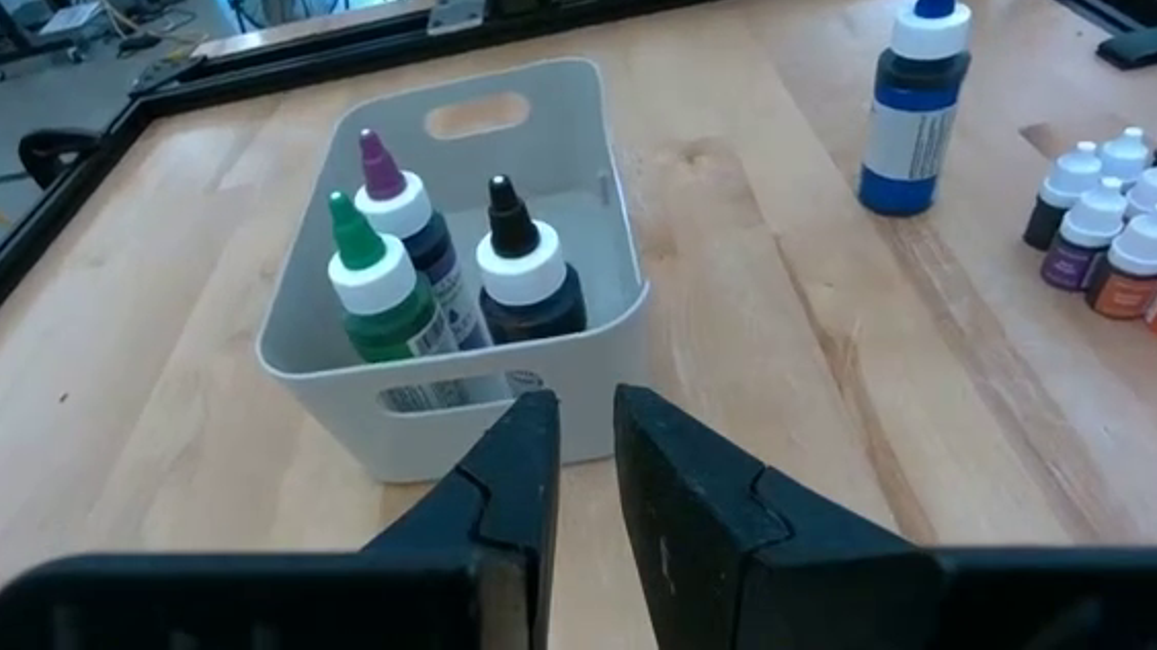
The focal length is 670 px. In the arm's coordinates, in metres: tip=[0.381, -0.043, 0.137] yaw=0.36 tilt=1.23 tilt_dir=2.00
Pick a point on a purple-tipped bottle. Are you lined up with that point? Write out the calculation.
Purple-tipped bottle: pixel (392, 199)
Spot straight below the gripper: below the picture
Error right in the picture ≈ -0.063 m
Error up in the picture ≈ 0.132 m
Picture right, in the arm's axes = (cos(yaw), sin(yaw)) = (cos(0.36), sin(0.36)) = (0.936, 0.352)
Picture up, in the arm's axes = (-sin(yaw), cos(yaw)) = (-0.352, 0.936)
Move = error right * picture right + error up * picture up = -0.063 * (0.936, 0.352) + 0.132 * (-0.352, 0.936) = (-0.105, 0.101) m
Goal = tip + move = (0.381, -0.043) + (-0.105, 0.101) = (0.276, 0.058) m
Length of the move = sqrt((-0.105)^2 + 0.101^2) = 0.146 m
Lined up (within 0.02 m)? 0.146 >= 0.02, so no
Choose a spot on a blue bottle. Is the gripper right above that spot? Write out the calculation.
Blue bottle: pixel (926, 58)
Spot straight below the gripper: below the picture
Error right in the picture ≈ 0.151 m
Error up in the picture ≈ 0.196 m
Picture right, in the arm's axes = (cos(yaw), sin(yaw)) = (cos(0.36), sin(0.36)) = (0.936, 0.352)
Picture up, in the arm's axes = (-sin(yaw), cos(yaw)) = (-0.352, 0.936)
Move = error right * picture right + error up * picture up = 0.151 * (0.936, 0.352) + 0.196 * (-0.352, 0.936) = (0.072, 0.237) m
Goal = tip + move = (0.381, -0.043) + (0.072, 0.237) = (0.453, 0.194) m
Length of the move = sqrt(0.072^2 + 0.237^2) = 0.248 m
Lined up (within 0.02 m)? 0.248 >= 0.02, so no
